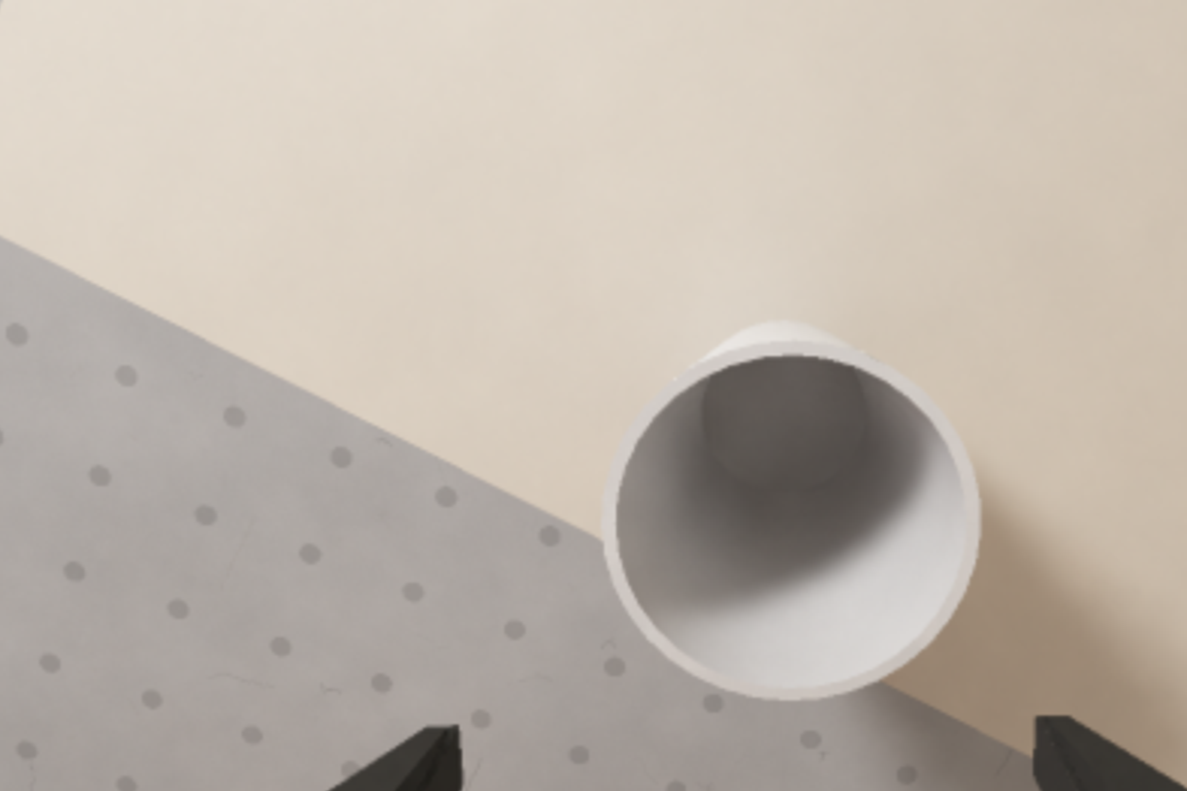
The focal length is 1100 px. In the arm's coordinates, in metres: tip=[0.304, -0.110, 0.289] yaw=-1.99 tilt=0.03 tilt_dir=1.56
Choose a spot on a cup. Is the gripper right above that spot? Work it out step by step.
Cup: at (789, 517)
Spot straight below the gripper: (759, 411)
Offset right in the image ≈ 0.009 m
Offset up in the image ≈ -0.029 m
Image right, in the arm's axes = (cos(yaw), sin(yaw)) = (cos(-1.99), sin(-1.99)) = (-0.407, -0.913)
Image up, in the arm's axes = (-sin(yaw), cos(yaw)) = (0.913, -0.407)
Move = offset right · image right + offset up · image up = 0.009 · (-0.407, -0.913) + (-0.029) · (0.913, -0.407) = (-0.030, 0.004) m
Goal = tip + move = (0.304, -0.110) + (-0.030, 0.004) = (0.274, -0.106) m
Length of the move = √((-0.030)² + 0.004²) = 0.030 m
Lined up (within 0.02 m)? 0.030 ≥ 0.02, so no
